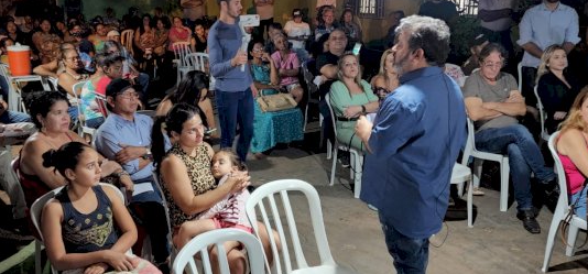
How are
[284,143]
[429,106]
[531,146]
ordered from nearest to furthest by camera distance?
[429,106] → [531,146] → [284,143]

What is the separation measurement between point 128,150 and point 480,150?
3.07 m

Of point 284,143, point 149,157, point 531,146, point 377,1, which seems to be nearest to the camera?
point 149,157

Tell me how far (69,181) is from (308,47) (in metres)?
6.85

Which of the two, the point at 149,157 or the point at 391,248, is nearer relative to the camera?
the point at 391,248

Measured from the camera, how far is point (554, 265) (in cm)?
380

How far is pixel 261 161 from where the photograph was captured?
236 inches

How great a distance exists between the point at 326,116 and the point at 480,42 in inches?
126

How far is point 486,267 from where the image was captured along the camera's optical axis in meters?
3.76

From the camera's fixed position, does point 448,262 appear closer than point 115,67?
Yes

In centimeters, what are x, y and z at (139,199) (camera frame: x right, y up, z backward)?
(-103, -42, -342)

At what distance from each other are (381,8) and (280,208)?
9069 millimetres

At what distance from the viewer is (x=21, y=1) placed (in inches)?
573

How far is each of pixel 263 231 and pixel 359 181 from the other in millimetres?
2126

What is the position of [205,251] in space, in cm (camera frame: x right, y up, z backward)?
(-38, -50, -225)

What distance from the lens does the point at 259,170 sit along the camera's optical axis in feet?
18.7

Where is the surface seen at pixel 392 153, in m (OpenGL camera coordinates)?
(0.48, -0.08, -2.58)

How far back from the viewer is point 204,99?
4744 millimetres

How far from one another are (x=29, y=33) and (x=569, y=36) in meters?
9.24

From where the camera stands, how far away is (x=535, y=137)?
5877mm

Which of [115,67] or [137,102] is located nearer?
[137,102]

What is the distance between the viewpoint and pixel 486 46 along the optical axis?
16.3 ft

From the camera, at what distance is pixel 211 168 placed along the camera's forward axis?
10.6 feet
